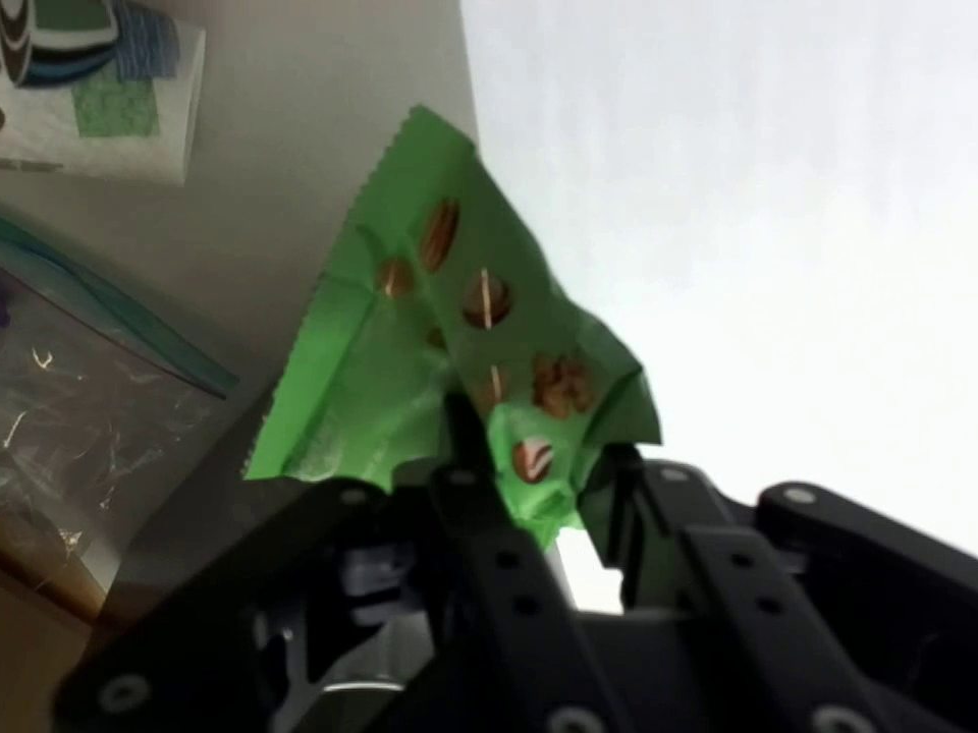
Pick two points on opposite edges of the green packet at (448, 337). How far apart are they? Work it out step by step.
True size ≈ 7.8 cm
Opposite edges: (317, 286), (658, 419)
Size in pixels = √((658 − 317)² + (419 − 286)²) = 366 px
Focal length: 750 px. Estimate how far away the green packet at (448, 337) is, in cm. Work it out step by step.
Distance = focal length × true size ÷ size in pixels = 750 × 7.8 ÷ 366 = 16.0 cm
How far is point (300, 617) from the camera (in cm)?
10.1
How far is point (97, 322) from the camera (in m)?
0.35
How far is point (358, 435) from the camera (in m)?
0.18
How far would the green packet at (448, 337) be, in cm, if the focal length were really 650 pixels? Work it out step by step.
Distance = focal length × true size ÷ size in pixels = 650 × 7.8 ÷ 366 = 13.9 cm
